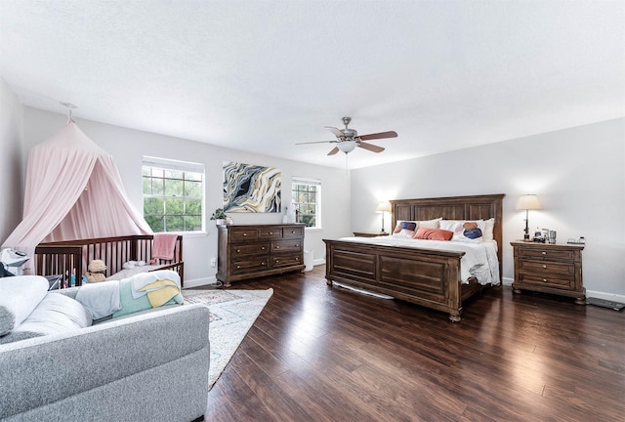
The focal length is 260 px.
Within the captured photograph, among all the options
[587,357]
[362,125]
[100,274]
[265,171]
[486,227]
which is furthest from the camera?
[265,171]

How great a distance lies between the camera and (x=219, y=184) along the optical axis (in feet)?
15.9

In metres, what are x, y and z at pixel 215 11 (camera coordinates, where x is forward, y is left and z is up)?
(1.69, 0.62, 1.28)

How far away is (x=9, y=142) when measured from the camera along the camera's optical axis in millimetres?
2686

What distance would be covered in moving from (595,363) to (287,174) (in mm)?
5130

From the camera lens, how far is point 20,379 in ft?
3.18

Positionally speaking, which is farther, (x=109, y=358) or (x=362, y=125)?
(x=362, y=125)

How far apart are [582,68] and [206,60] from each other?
328 cm

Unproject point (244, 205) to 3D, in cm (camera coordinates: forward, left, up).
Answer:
(517, 133, 11)

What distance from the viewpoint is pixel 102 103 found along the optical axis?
303cm

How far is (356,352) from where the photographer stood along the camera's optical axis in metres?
2.32

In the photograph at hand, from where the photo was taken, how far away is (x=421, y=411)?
1621mm

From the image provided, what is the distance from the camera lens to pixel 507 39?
6.41 ft

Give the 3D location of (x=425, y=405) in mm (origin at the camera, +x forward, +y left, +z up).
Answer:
(1670, -713, -1231)

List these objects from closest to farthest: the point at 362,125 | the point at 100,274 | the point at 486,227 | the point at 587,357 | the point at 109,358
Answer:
the point at 109,358 → the point at 587,357 → the point at 100,274 → the point at 362,125 → the point at 486,227

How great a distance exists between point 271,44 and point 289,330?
2625mm

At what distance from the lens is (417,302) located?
131 inches

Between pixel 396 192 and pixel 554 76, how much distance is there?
3740mm

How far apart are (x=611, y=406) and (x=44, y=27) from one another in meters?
4.49

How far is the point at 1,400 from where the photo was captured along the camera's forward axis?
935 mm

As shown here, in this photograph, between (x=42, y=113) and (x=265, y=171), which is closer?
(x=42, y=113)

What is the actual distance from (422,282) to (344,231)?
3.89 metres

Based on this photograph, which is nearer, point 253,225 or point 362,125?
point 362,125
